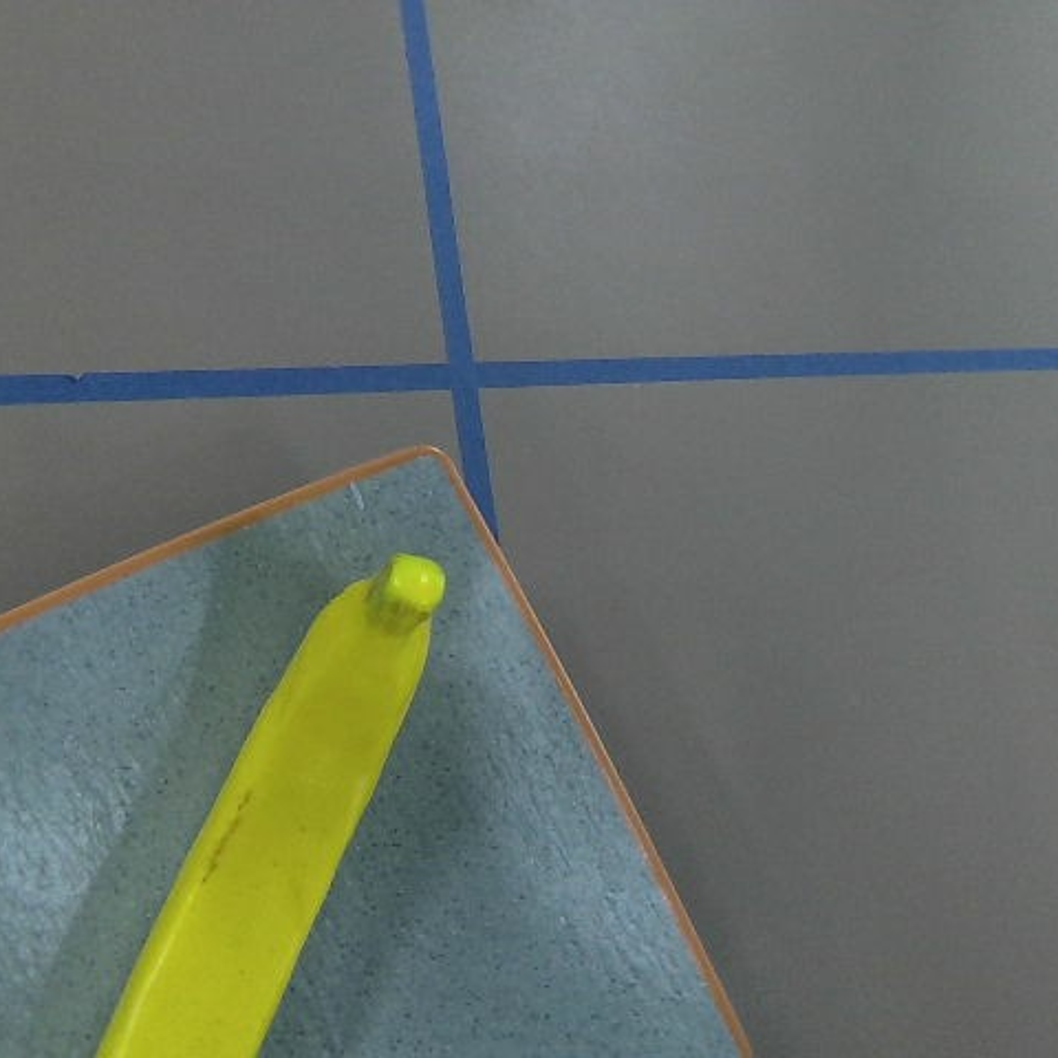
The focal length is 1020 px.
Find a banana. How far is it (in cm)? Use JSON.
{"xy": [212, 970], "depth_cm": 25.6}
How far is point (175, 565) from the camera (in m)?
0.279
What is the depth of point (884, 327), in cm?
44.3
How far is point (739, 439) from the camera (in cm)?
41.0
